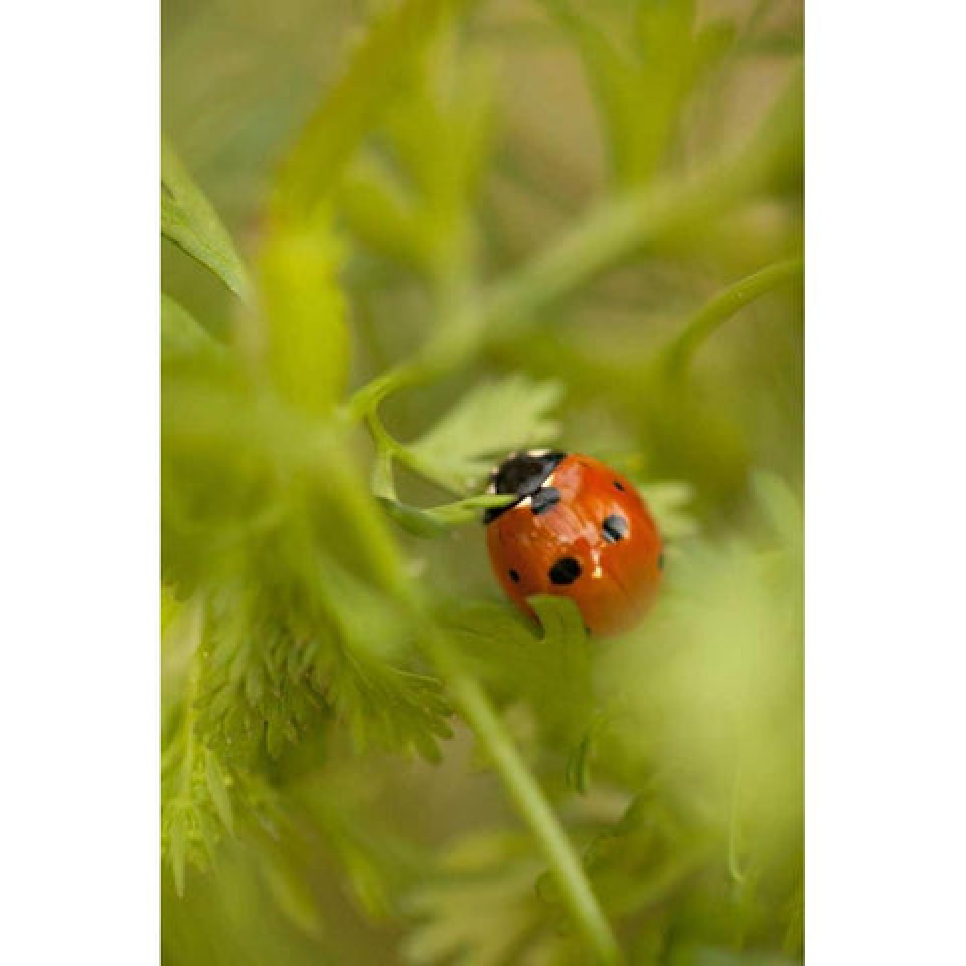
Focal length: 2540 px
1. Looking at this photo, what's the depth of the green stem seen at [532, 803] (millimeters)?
83 millimetres.
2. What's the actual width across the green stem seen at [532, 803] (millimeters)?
1 millimetre.
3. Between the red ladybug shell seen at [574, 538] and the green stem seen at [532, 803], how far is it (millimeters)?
9 millimetres.
